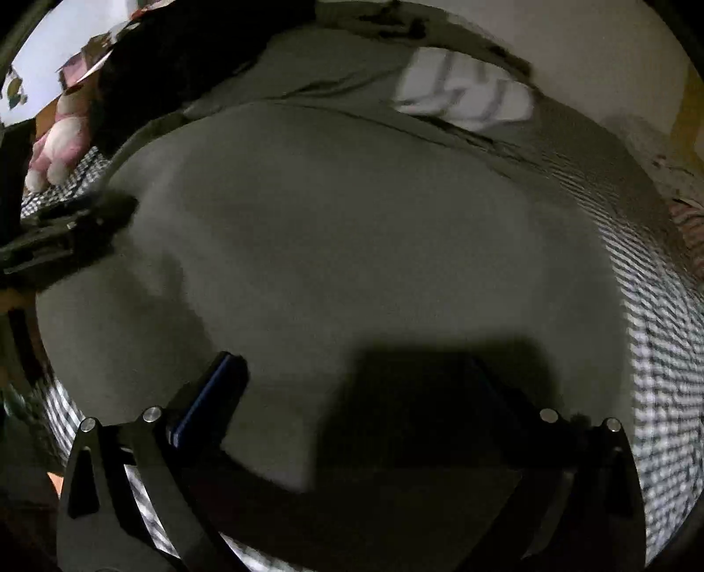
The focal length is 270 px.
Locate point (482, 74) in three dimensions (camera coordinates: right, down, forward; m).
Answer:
(0.184, -0.291, 0.253)

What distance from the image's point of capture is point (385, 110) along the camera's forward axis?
293mm

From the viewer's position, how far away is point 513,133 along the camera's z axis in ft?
0.85

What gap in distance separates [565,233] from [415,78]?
266 millimetres

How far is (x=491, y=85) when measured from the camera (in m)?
0.25

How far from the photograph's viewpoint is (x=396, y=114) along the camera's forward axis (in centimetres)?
29.0

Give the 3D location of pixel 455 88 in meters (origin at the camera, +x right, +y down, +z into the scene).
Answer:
(0.135, -0.251, 0.258)

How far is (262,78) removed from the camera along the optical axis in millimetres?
337

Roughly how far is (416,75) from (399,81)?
27 millimetres

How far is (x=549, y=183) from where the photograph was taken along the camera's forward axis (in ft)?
0.77

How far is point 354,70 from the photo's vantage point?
0.975 feet

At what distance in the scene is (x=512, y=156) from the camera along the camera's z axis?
0.27 meters

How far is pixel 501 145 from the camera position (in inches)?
10.46

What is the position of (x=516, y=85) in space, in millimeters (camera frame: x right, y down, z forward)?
(233, -277, 241)
